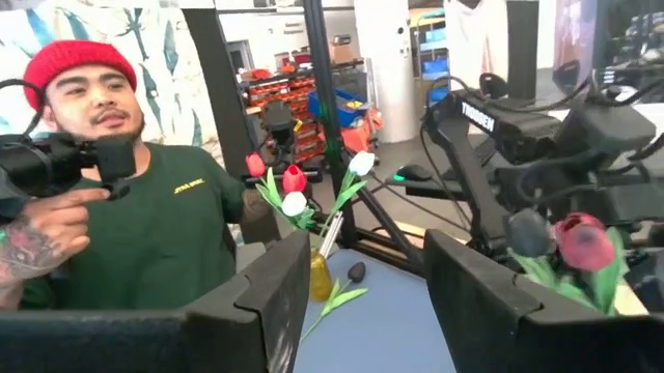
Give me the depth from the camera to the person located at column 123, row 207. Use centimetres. The camera is 66.8 centimetres from the person located at column 123, row 207.
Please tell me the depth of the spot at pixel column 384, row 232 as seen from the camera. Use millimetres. Estimated at 908 millimetres.
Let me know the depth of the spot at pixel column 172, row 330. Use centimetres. The spot at pixel column 172, row 330 sits about 3.4 centimetres away.
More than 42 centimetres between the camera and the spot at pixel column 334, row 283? yep
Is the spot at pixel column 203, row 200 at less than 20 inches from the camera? nope
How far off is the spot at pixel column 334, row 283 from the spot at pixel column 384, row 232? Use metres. About 0.227 metres.
